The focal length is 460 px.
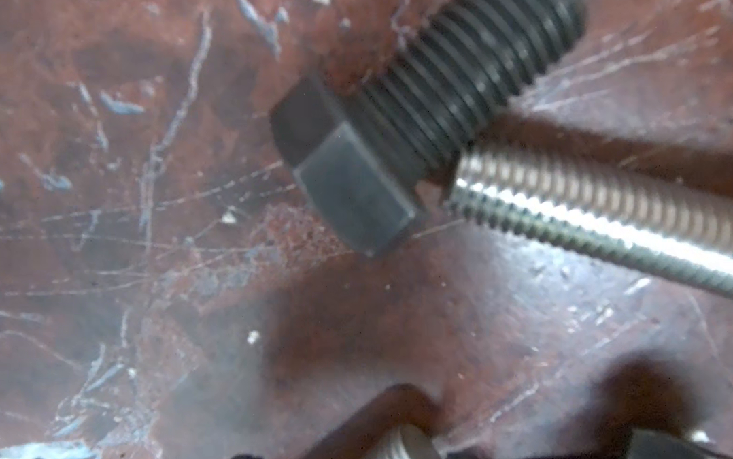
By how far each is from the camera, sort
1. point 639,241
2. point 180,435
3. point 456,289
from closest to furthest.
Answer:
point 639,241 < point 456,289 < point 180,435

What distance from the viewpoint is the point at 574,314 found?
9.0 cm

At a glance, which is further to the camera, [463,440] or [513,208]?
[463,440]

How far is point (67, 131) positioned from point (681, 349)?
0.397 ft

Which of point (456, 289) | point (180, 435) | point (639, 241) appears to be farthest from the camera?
point (180, 435)

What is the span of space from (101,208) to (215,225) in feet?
0.072

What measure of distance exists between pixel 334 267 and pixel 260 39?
4.0 cm

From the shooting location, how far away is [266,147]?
7.8cm

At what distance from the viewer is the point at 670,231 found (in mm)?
67

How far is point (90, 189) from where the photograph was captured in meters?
0.083

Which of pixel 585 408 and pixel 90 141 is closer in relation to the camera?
pixel 90 141

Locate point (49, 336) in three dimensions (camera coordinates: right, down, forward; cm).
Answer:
(-6.9, 2.2, 9.8)

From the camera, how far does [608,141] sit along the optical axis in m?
0.076

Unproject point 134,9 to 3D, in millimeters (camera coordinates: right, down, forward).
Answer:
(-36, -32, 70)

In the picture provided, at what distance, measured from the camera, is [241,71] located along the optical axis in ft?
0.240

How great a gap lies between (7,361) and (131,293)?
0.124 ft

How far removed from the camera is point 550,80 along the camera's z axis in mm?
72

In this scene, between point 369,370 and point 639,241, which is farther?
point 369,370

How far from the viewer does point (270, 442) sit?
0.355 ft

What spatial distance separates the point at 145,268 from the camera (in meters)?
0.090

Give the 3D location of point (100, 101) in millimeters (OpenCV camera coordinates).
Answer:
(-46, -20, 76)

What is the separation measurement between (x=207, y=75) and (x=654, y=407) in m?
0.107

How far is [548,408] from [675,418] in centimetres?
2.6
